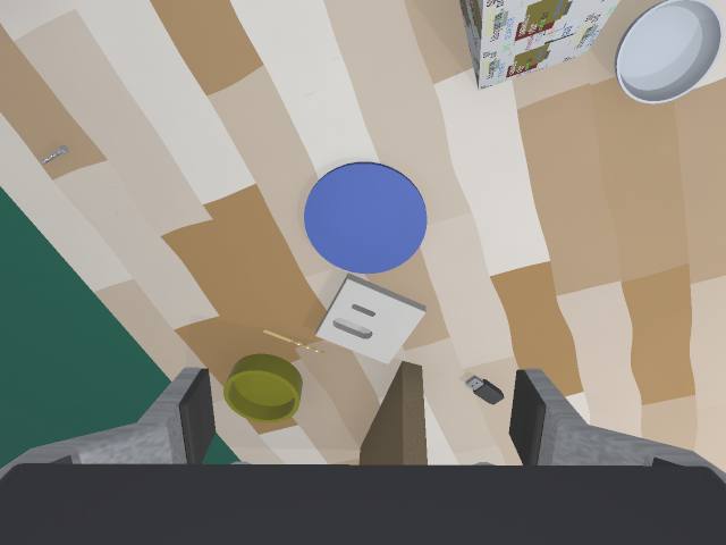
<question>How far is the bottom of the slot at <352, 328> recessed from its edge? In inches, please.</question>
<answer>about 0.3 in</answer>
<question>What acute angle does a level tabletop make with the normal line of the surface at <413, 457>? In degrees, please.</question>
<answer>about 0 deg</answer>
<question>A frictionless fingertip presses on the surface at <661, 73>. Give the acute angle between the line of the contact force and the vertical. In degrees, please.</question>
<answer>about 0 deg</answer>
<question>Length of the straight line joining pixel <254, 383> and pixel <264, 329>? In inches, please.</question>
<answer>about 2.8 in</answer>
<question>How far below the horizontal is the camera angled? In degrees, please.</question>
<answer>about 56 deg</answer>
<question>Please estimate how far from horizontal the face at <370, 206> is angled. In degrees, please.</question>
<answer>about 0 deg</answer>
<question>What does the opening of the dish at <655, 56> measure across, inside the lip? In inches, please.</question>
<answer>about 2.1 in</answer>
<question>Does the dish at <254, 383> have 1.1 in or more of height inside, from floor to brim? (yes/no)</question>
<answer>no</answer>
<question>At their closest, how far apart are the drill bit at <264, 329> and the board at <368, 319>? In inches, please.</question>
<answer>about 0.8 in</answer>
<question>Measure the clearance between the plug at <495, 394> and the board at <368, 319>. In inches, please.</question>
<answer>about 3.1 in</answer>
